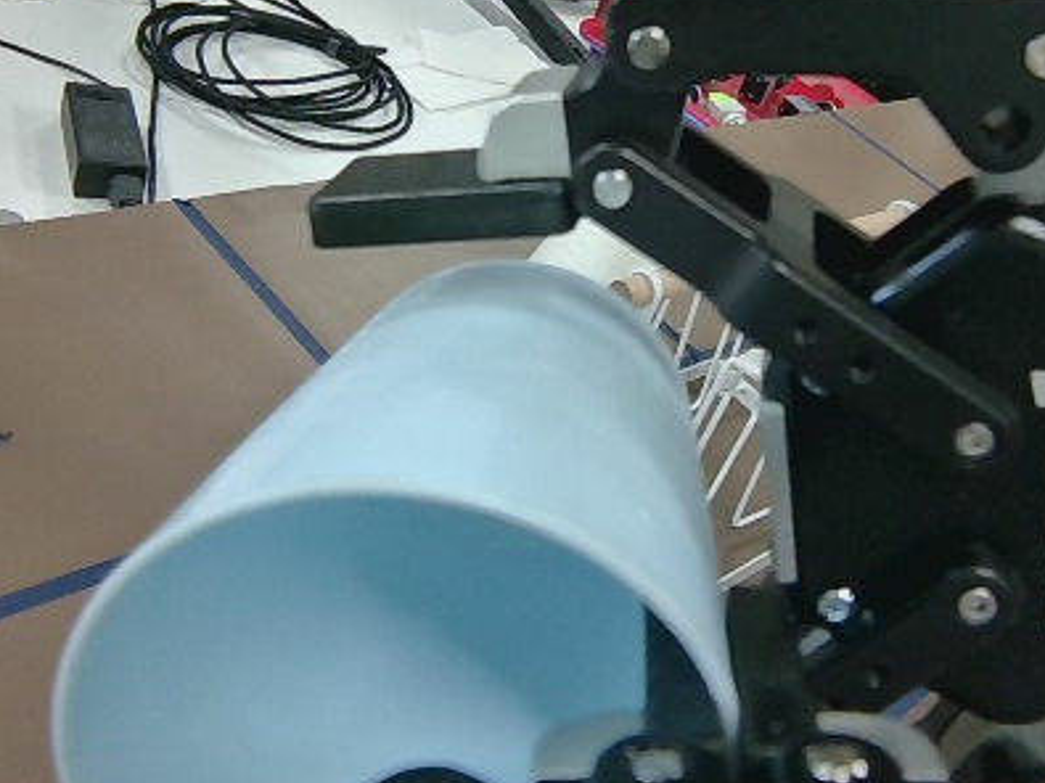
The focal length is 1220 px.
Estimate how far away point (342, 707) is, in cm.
17.6
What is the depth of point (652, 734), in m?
0.122
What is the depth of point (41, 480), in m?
0.533
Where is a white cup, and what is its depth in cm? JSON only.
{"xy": [411, 580], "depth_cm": 18.7}
